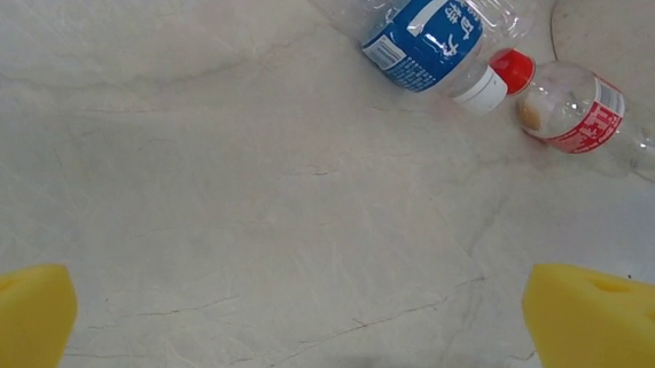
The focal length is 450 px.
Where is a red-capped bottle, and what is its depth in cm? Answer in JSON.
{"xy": [571, 106], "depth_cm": 31.5}
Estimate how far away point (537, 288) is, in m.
0.089
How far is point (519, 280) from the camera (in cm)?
29.1
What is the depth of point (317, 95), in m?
0.268
